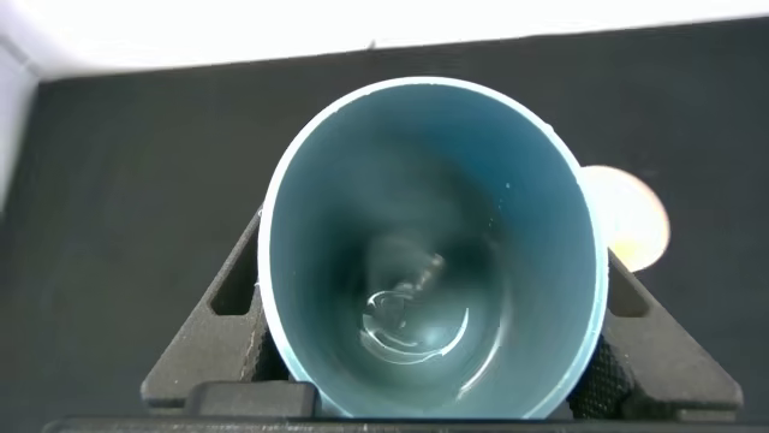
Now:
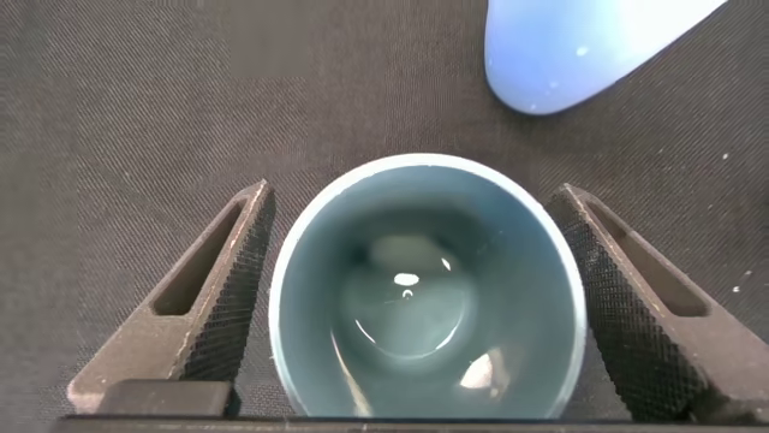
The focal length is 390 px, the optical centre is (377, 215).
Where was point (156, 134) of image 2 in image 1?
[174, 254]
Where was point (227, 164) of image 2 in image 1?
[217, 267]
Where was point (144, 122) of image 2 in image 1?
[166, 248]
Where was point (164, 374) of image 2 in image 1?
on the gripper
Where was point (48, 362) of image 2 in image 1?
[111, 397]
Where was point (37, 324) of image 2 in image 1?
[103, 375]
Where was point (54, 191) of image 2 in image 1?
[112, 295]
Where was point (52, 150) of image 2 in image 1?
[110, 271]
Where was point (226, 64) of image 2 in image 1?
[214, 210]
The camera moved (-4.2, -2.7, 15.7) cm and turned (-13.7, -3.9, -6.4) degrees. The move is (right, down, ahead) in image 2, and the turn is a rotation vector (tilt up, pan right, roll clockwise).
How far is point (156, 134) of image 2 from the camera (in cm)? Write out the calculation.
In image 1: (174, 254)
Lens distortion: small
With the camera's turn undone = (174, 254) rotated by (13.7, 3.9, 6.4) degrees = (207, 140)
Parallax in x = 207 − 156 = 51 px
Pixels from centre = 207 − 377 = -170 px
Depth = (focal length × move right − pixels from centre × move ahead) ÷ parallax = (390 × (-4.2) − (-170) × 15.7) ÷ 51 = (-1638 − (-2669)) ÷ 51 = 1031 ÷ 51 = 20.2 cm
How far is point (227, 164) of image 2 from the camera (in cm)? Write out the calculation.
In image 1: (217, 267)
Lens distortion: small
With the camera's turn undone = (217, 267) rotated by (13.7, 3.9, 6.4) degrees = (247, 157)
Parallax in x = 247 − 227 = 20 px
Pixels from centre = 247 − 377 = -130 px
Depth = (focal length × move right − pixels from centre × move ahead) ÷ parallax = (390 × (-4.2) − (-130) × 15.7) ÷ 20 = (-1638 − (-2041)) ÷ 20 = 403 ÷ 20 = 20.1 cm
